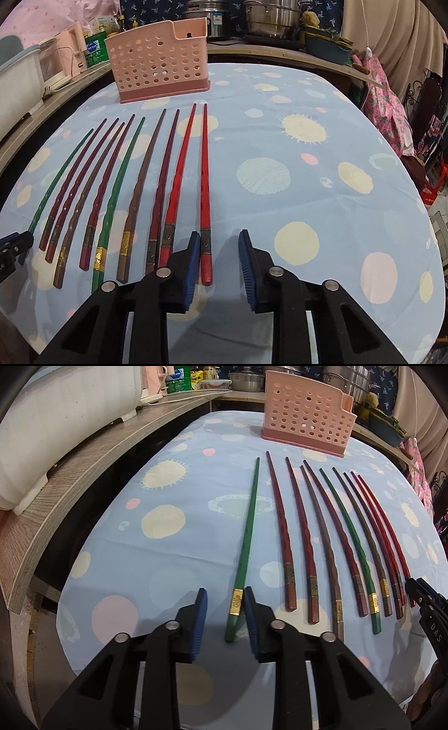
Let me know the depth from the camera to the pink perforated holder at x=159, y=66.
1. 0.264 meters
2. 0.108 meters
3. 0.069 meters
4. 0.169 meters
1. 0.264 meters
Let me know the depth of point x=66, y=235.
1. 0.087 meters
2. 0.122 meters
2. 0.122 meters
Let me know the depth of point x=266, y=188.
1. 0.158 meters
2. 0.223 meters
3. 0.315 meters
1. 0.158 meters
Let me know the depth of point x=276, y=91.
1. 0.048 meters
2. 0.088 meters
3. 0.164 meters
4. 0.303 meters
4. 0.303 meters
